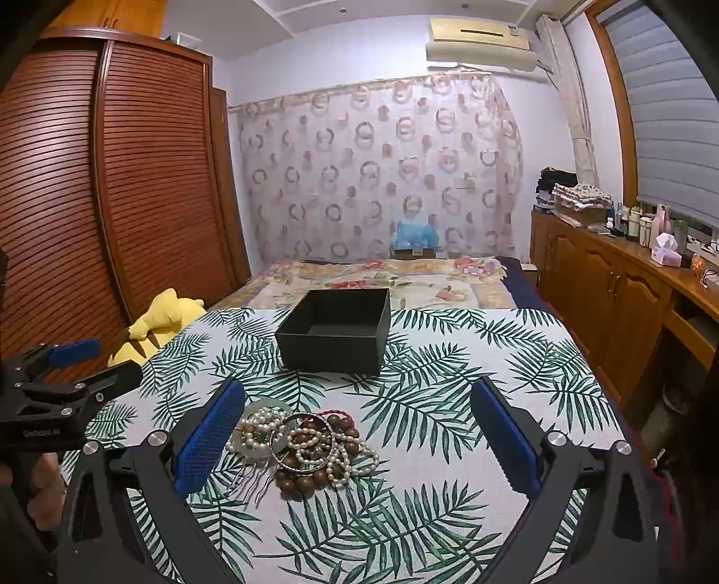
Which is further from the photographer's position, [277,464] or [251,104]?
[251,104]

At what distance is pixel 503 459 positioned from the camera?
0.072 meters

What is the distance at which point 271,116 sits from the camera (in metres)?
1.880

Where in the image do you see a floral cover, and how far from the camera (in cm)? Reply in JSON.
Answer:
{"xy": [382, 279], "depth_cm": 138.1}

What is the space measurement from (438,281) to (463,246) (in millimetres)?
970

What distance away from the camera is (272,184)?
2.138 m

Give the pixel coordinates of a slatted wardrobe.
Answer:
[113, 180]

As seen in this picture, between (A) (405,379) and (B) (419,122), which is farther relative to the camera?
(B) (419,122)

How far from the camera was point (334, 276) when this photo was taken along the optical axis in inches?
58.74

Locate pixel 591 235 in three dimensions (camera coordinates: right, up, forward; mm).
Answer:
(1259, 364, 1065)

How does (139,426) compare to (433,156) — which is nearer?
(139,426)

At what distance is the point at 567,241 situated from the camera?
133.6cm

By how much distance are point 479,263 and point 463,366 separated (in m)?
1.250

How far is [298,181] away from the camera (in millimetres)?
2093

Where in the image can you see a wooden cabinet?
[620, 297]

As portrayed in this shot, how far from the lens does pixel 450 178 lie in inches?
74.36

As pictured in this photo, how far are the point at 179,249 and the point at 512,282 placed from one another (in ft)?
5.128

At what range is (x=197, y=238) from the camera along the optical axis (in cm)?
116.5

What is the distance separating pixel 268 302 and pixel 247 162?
63.69 inches

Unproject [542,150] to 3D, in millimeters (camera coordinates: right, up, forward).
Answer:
(1459, 1209, 1583)
